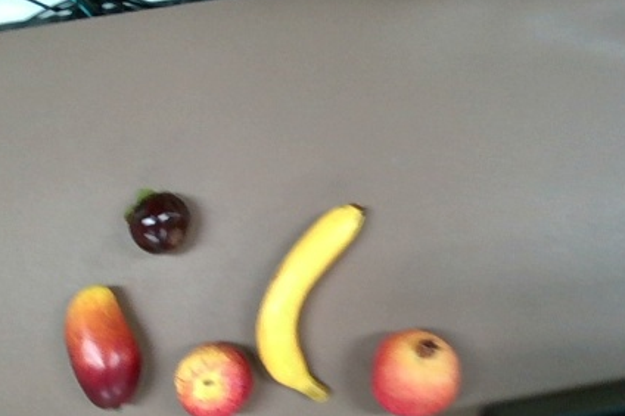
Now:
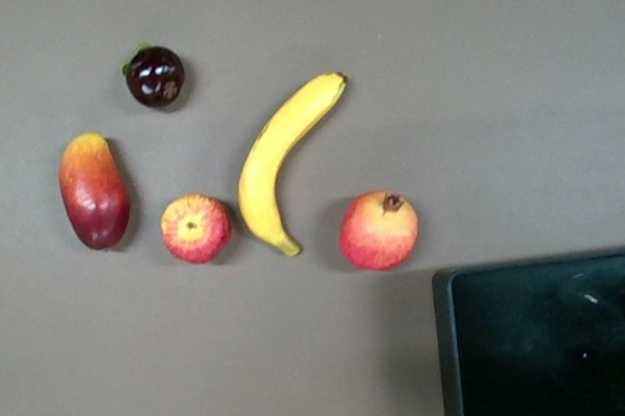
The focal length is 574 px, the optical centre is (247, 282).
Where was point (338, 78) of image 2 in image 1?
[355, 211]
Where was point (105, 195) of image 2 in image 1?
[112, 354]
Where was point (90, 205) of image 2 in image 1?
[99, 364]
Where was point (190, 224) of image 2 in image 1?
[207, 382]
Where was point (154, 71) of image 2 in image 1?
[157, 219]
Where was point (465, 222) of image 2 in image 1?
[509, 351]
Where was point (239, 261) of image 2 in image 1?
[263, 410]
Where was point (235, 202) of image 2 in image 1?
[253, 346]
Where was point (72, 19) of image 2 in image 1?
[71, 167]
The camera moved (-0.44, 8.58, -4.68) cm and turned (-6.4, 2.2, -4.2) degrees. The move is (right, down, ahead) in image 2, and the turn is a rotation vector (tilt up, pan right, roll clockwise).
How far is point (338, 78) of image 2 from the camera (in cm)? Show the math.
Match in image 1: (355, 211)
Lens distortion: small
Without the rotation = (355, 211) rotated by (6.4, -2.2, 4.2) degrees = (342, 153)
Parallax in y = 153 − 78 = 75 px
Pixels from centre = 153 − 282 = -129 px
Depth = (focal length × move down − pixels from centre × move ahead) ÷ parallax = (574 × 8.58 − (-129) × (-4.68)) ÷ 75 = (4924.92 − 603.72) ÷ 75 = 4321.2 ÷ 75 = 57.6 cm
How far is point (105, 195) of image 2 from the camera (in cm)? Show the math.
Match in image 1: (112, 354)
Lens distortion: small
Without the rotation = (112, 354) rotated by (6.4, -2.2, 4.2) degrees = (87, 279)
Parallax in y = 279 − 195 = 84 px
Pixels from centre = 279 − 282 = -3 px
Depth = (focal length × move down − pixels from centre × move ahead) ÷ parallax = (574 × 8.58 − (-3) × (-4.68)) ÷ 84 = (4924.92 − 14.04) ÷ 84 = 4910.88 ÷ 84 = 58.5 cm
